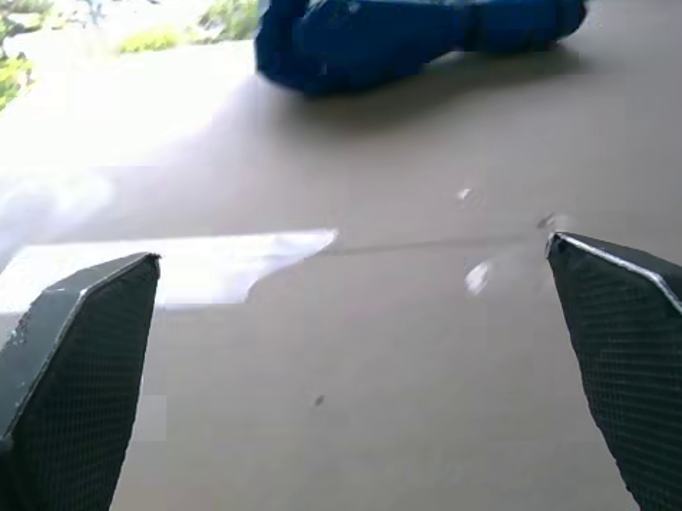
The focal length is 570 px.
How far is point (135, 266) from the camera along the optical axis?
91mm

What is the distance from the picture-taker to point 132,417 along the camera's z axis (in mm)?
87

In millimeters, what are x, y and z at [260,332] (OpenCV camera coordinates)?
(-39, 37, 270)

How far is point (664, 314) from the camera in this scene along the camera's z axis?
0.246 ft

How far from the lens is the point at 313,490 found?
0.20m

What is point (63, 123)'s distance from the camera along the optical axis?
1.822ft

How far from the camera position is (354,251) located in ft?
1.03

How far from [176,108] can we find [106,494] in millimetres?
516

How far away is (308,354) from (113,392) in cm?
18.0

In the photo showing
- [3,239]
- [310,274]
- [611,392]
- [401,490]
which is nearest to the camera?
[611,392]

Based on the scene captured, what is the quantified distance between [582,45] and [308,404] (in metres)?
0.45

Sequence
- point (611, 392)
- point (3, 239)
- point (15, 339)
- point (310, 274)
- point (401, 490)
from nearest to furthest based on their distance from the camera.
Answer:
1. point (15, 339)
2. point (611, 392)
3. point (401, 490)
4. point (310, 274)
5. point (3, 239)

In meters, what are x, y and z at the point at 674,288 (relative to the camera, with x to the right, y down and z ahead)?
(0.043, 0.004, 0.075)

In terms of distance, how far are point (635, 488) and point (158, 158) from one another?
430 mm

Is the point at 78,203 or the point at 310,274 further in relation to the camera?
the point at 78,203

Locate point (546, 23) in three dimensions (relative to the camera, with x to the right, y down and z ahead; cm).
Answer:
(17.6, -20.0, 48.8)

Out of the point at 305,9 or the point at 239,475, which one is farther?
the point at 305,9

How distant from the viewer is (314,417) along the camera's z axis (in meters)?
0.23

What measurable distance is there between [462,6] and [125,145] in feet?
1.02

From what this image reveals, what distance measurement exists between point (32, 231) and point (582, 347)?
0.38 meters

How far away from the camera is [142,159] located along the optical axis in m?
0.45

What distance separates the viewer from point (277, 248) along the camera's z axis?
0.32m

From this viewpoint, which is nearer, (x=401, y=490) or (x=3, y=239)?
(x=401, y=490)
